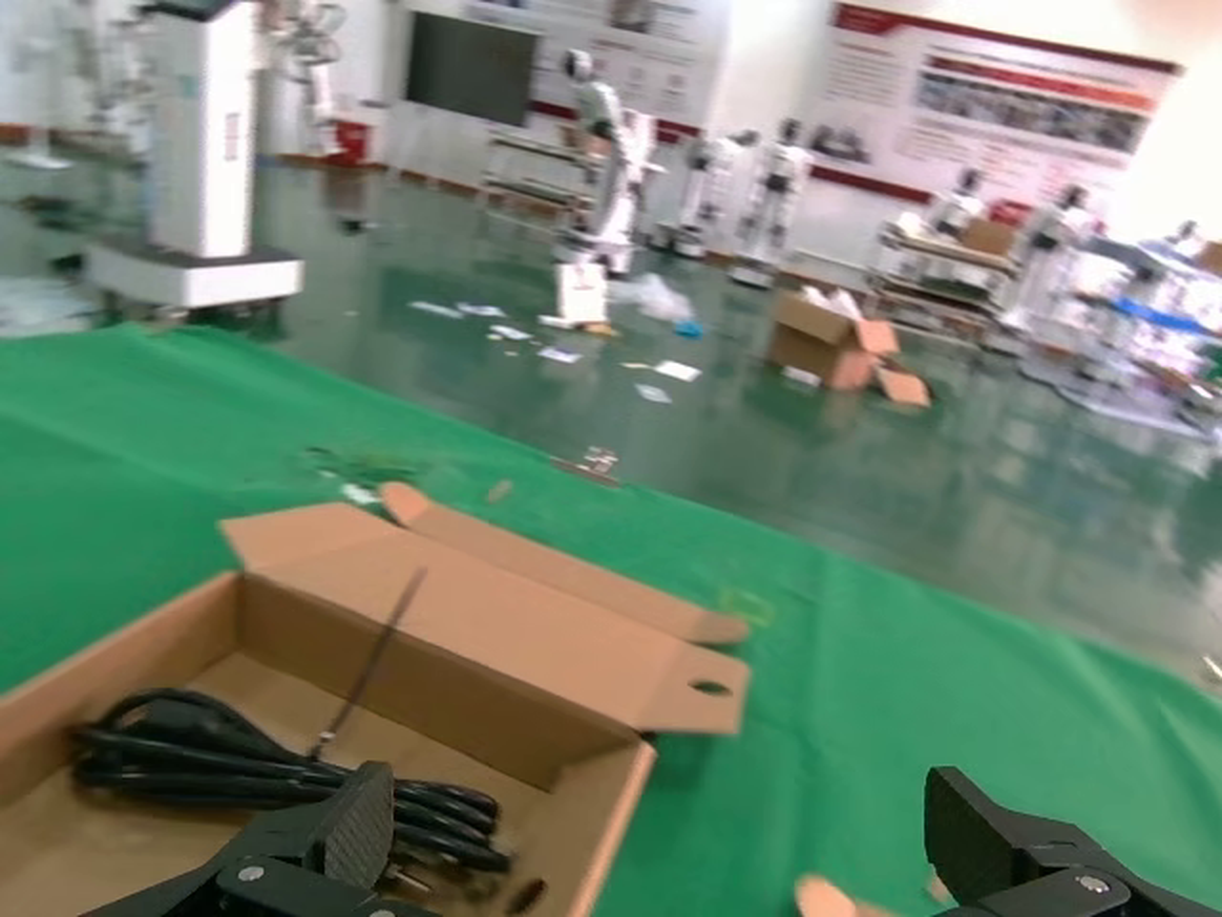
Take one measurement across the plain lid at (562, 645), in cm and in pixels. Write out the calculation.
Real size: about 31.6 cm
Endpoints: (243, 518), (739, 716)
Size in pixels = sqrt((739 - 243)^2 + (716 - 518)^2) = 534 px
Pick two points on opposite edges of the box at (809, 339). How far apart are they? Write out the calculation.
Real size: about 56.0 cm
Endpoints: (773, 327), (874, 360)
Size in pixels = sqrt((874 - 773)^2 + (360 - 327)^2) = 106 px
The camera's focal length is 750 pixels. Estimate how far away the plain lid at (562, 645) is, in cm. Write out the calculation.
Depth = focal length * real size / size in pixels = 750 * 31.6 / 534 = 44.4 cm
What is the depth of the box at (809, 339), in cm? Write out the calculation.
Depth = focal length * real size / size in pixels = 750 * 56.0 / 106 = 396.2 cm
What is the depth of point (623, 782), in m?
0.33
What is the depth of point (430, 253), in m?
4.62
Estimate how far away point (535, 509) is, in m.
0.66
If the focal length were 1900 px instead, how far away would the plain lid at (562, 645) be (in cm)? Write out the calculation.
Depth = focal length * real size / size in pixels = 1900 * 31.6 / 534 = 112.4 cm
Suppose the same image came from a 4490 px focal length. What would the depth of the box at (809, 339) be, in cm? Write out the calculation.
Depth = focal length * real size / size in pixels = 4490 * 56.0 / 106 = 2372.1 cm
